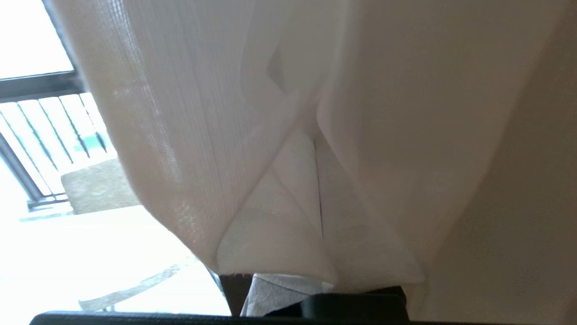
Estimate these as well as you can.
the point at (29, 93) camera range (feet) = 6
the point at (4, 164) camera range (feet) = 6
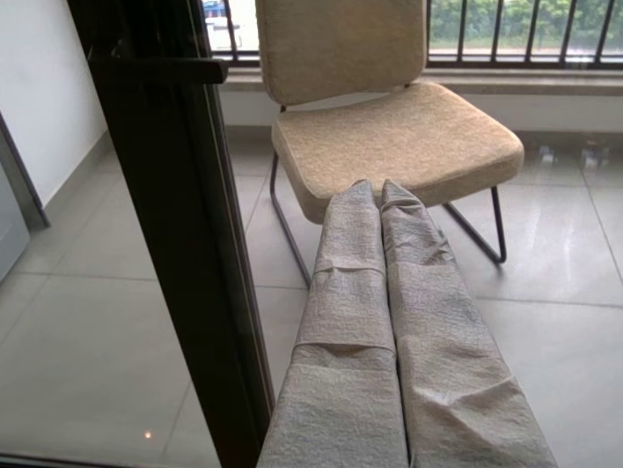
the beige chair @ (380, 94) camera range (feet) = 6
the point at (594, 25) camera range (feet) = 6
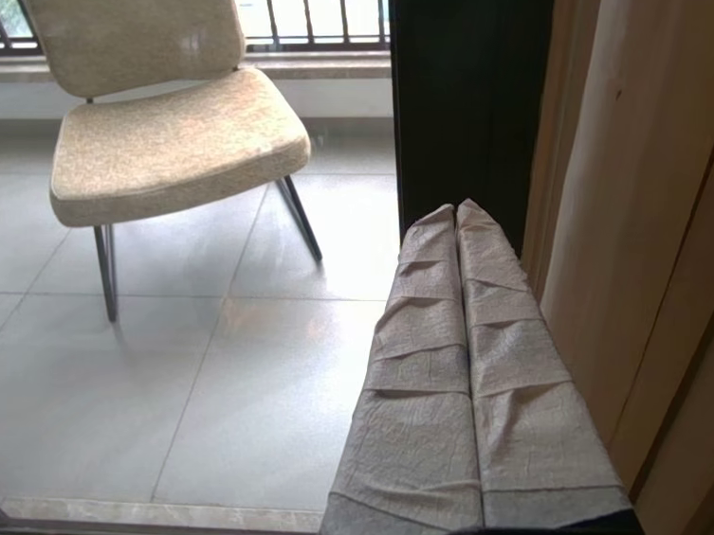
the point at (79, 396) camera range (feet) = 5
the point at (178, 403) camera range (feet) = 5
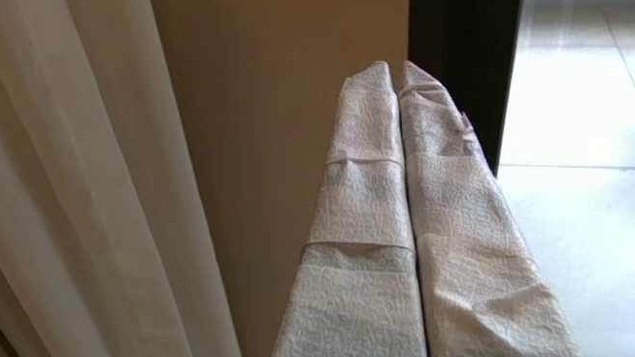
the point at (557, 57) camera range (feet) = 6
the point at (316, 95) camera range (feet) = 2
